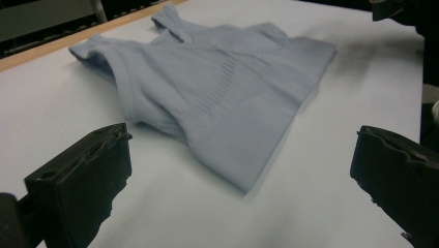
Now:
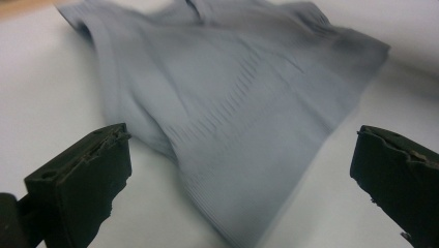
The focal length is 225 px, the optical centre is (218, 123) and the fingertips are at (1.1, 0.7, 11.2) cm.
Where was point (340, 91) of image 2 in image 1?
[302, 76]
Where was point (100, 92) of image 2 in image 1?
[113, 102]
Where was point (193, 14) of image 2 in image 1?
[177, 42]
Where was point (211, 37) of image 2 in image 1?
[195, 50]
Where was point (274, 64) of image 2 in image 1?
[247, 62]
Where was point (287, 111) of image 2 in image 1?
[263, 93]
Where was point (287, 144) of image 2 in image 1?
[266, 115]
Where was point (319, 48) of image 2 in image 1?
[281, 50]
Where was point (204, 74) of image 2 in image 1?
[194, 76]
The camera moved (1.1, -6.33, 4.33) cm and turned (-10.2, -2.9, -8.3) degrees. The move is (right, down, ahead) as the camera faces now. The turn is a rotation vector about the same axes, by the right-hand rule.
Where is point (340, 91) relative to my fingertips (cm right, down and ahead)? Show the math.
Match in image 1: (302, 76)
Lens distortion: small
Corrected for the turn = (302, 76) rotated by (10.2, 2.9, 8.3) degrees = (329, 45)
Disparity in y = 45 - 91 = -46 px
Pixels from centre = 45 - 123 = -78 px
Depth = (focal length * move down - pixels from centre * move ahead) / disparity = (225 * (-6.33) - (-78) * 4.33) / (-46) = (-1424.25 - (-337.74)) / (-46) = -1086.51 / (-46) = 23.6 cm
Right of the camera = (x - centre x) * depth / focal length = (340 - 218) * 23.6 / 225 = 12.8 cm
Down from the camera = (y - centre y) * depth / focal length = (91 - 123) * 23.6 / 225 = -3.4 cm
Offset = (right, down, depth) - fingertips = (12.8, -3.4, 23.6) - (1.1, 0.7, 11.2) = (11.7, -4.1, 12.4) cm
If I closed now, would that point be between the fingertips? no
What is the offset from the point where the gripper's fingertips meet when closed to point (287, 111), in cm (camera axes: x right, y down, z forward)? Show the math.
Match in image 1: (263, 93)
Lens distortion: small
Corrected for the turn = (263, 93) rotated by (10.2, 2.9, 8.3) degrees = (284, 58)
Disparity in y = 58 - 111 = -53 px
Pixels from centre = 58 - 123 = -65 px
Depth = (focal length * move down - pixels from centre * move ahead) / disparity = (225 * (-6.33) - (-65) * 4.33) / (-53) = (-1424.25 - (-281.45)) / (-53) = -1142.8 / (-53) = 21.6 cm
Right of the camera = (x - centre x) * depth / focal length = (287 - 218) * 21.6 / 225 = 6.6 cm
Down from the camera = (y - centre y) * depth / focal length = (111 - 123) * 21.6 / 225 = -1.2 cm
Offset = (right, down, depth) - fingertips = (6.6, -1.2, 21.6) - (1.1, 0.7, 11.2) = (5.5, -1.9, 10.4) cm
If I closed now, would that point be between the fingertips? no
